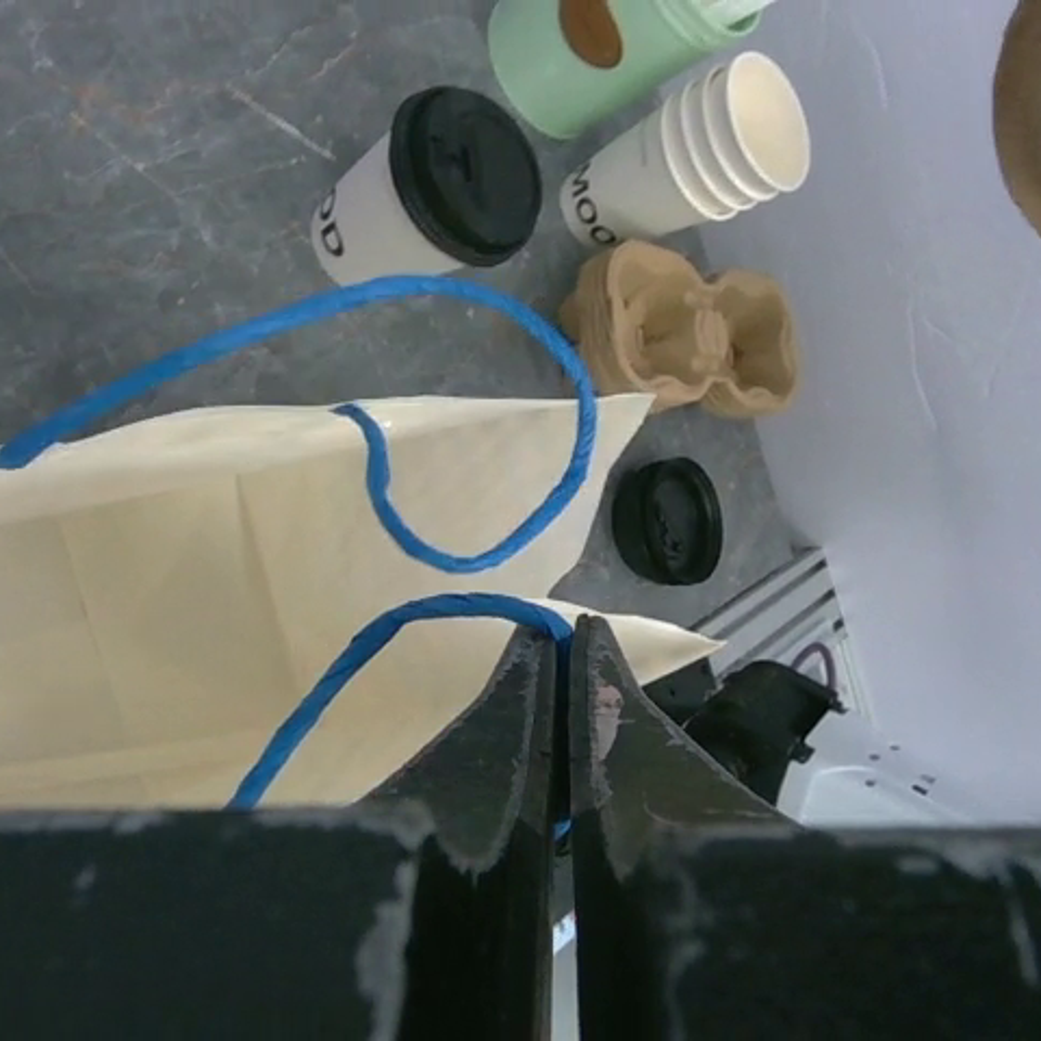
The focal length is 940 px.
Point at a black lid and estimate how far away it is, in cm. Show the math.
Position in the image: (463, 157)
Edges: (413, 95), (517, 250)
Size in pixels = √((517 - 413)² + (250 - 95)²) = 187 px
True size ≈ 8.7 cm
Depth = focal length × true size / size in pixels = 940 × 8.7 / 187 = 43.7 cm
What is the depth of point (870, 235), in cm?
75.0
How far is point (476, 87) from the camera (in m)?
0.633
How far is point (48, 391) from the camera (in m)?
0.424
